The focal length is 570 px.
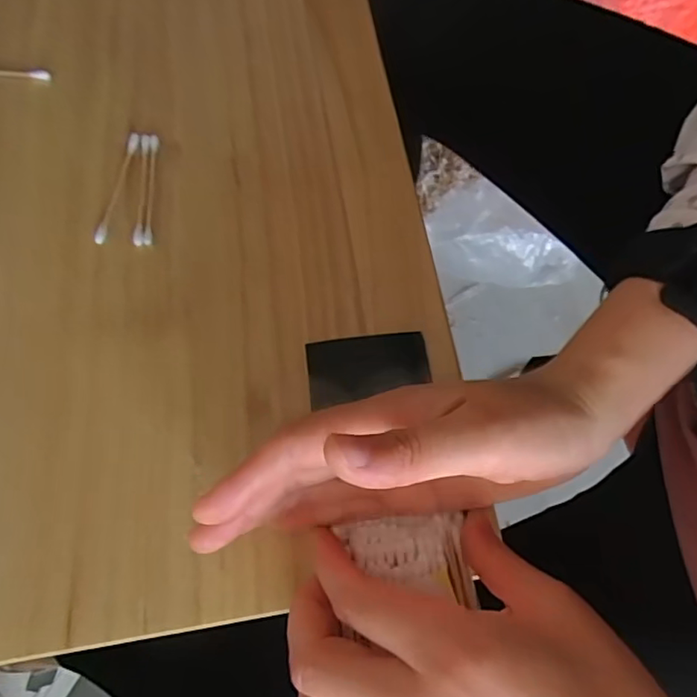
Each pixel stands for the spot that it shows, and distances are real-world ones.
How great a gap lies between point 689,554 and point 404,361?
0.528ft

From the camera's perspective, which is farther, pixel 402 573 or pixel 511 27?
pixel 511 27

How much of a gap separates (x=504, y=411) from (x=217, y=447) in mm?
137

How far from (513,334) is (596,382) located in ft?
2.143

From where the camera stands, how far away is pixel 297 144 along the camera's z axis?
1.113ft

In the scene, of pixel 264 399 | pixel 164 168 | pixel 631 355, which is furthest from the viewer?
pixel 164 168

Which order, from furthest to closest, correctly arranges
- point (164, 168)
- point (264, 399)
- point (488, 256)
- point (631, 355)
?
point (488, 256) > point (164, 168) > point (264, 399) > point (631, 355)

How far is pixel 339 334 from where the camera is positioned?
29.4cm

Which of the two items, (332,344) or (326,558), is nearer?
(326,558)

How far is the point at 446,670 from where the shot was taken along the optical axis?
0.180 metres

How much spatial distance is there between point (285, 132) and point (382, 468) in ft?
0.785

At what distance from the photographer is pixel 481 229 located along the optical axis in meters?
0.730

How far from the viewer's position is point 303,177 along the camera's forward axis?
0.330 meters

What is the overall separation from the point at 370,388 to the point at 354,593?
10.4 centimetres

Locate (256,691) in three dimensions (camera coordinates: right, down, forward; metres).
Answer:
(-0.049, 0.182, 0.305)

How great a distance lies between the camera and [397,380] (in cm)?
28.4

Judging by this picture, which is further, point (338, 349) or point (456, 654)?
point (338, 349)

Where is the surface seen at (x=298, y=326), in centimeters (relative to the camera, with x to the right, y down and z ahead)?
(-2.6, -1.1, 29.4)

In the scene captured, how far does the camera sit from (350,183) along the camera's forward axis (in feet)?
1.076

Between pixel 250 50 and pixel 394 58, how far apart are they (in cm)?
11.4

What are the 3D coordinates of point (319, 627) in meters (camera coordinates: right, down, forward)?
(-0.011, 0.103, 0.212)

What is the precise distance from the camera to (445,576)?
0.779ft

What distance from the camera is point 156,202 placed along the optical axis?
1.032 feet
